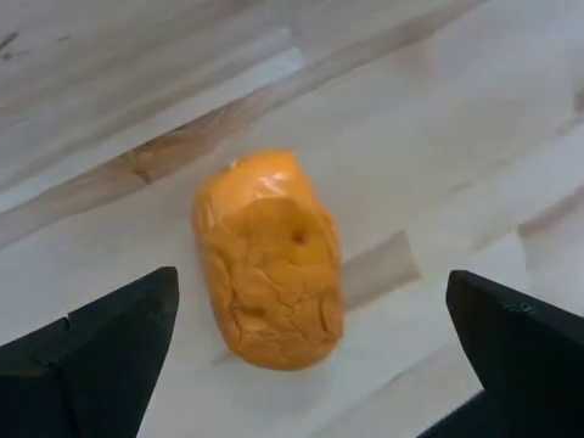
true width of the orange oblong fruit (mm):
49
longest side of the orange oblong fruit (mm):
87
